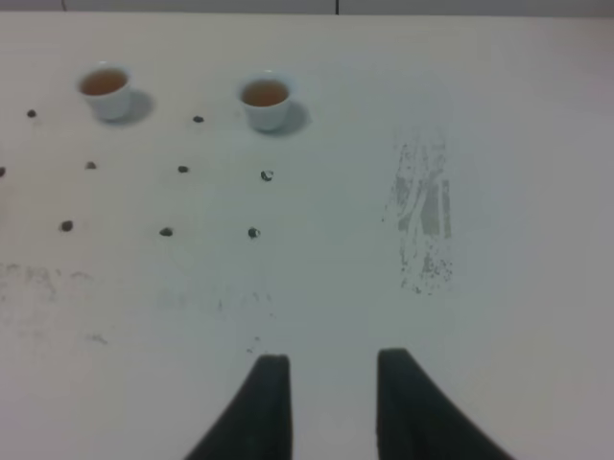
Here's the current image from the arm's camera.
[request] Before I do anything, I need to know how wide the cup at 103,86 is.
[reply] Around 49 millimetres
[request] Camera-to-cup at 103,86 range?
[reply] Around 574 millimetres
